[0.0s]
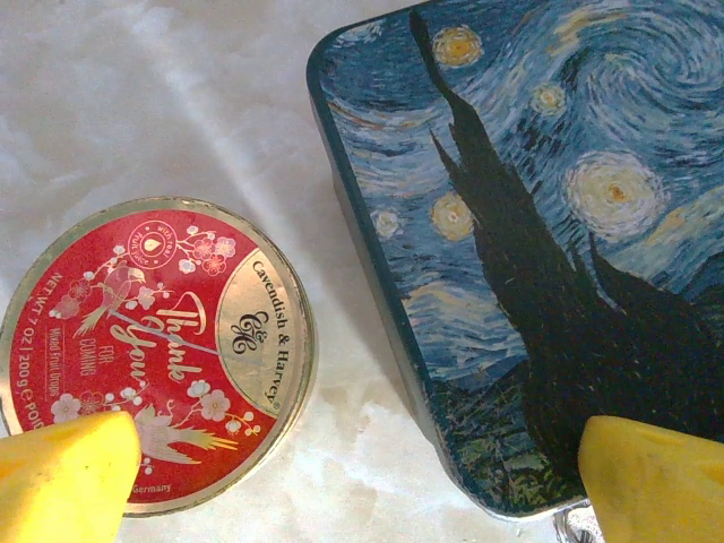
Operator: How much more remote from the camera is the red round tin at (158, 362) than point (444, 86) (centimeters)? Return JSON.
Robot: {"answer_cm": 2.8}
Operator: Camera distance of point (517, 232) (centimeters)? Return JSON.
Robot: {"answer_cm": 10.3}
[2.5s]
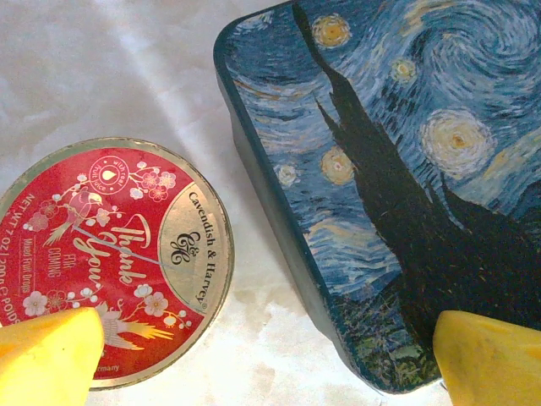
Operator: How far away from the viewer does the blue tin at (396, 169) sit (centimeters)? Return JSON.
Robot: {"answer_cm": 10.4}
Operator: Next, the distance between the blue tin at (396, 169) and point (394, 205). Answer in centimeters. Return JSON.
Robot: {"answer_cm": 1.1}
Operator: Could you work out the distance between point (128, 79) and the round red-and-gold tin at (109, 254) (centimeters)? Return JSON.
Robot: {"answer_cm": 10.8}
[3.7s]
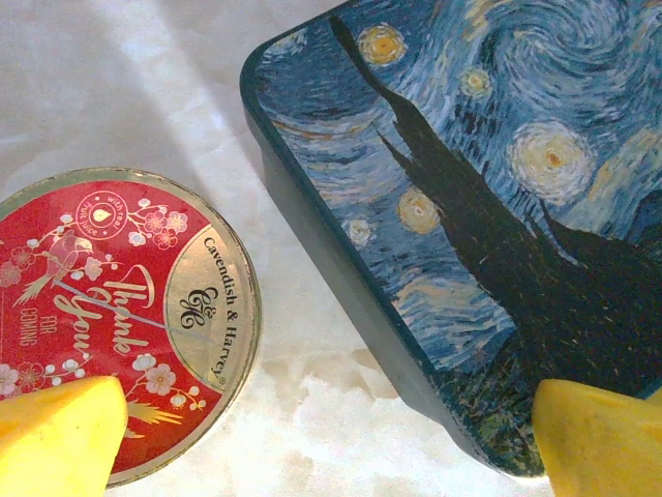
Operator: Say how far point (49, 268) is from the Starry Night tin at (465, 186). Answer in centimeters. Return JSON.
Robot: {"answer_cm": 12.7}
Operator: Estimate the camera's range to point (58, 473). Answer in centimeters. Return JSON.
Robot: {"answer_cm": 7.3}
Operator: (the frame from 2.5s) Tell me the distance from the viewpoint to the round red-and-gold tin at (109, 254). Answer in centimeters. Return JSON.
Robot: {"answer_cm": 13.1}
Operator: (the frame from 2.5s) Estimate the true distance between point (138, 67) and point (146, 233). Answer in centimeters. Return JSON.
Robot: {"answer_cm": 10.9}
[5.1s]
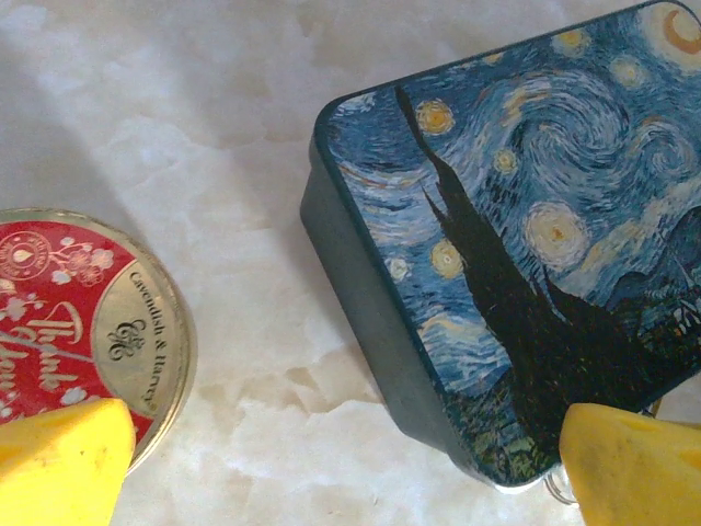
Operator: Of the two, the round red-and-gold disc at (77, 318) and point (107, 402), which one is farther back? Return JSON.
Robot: {"answer": "round red-and-gold disc at (77, 318)"}
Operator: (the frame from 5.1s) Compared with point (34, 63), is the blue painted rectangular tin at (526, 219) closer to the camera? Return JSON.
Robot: {"answer": true}
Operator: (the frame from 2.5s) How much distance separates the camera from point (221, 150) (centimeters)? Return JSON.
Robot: {"answer_cm": 18.1}
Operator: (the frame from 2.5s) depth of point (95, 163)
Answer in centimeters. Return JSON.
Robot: {"answer_cm": 13.7}
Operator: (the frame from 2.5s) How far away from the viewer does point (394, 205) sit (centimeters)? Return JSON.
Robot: {"answer_cm": 10.3}
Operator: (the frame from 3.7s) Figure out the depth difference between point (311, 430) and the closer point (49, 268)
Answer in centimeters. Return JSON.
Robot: {"answer_cm": 3.4}
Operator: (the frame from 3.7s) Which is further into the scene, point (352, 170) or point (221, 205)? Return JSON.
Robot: {"answer": "point (221, 205)"}
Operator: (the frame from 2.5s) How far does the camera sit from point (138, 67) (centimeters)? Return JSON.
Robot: {"answer_cm": 18.8}
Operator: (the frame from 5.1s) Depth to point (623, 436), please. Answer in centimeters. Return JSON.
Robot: {"answer_cm": 7.5}
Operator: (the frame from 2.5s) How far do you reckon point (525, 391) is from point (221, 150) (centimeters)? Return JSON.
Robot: {"answer_cm": 15.3}
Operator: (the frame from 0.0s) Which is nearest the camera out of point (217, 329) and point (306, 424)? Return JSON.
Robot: {"answer": "point (217, 329)"}
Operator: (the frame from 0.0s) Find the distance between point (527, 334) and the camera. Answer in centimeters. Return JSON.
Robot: {"answer_cm": 9.9}
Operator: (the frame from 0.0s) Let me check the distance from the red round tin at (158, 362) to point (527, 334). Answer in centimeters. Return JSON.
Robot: {"answer_cm": 10.7}
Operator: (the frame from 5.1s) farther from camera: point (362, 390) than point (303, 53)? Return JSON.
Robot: {"answer": false}
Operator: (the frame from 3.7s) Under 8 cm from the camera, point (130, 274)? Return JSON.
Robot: {"answer": false}
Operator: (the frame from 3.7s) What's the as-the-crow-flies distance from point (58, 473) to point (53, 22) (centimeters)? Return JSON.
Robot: {"answer_cm": 19.9}
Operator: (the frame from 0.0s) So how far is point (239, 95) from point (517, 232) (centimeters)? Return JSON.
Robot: {"answer_cm": 15.0}
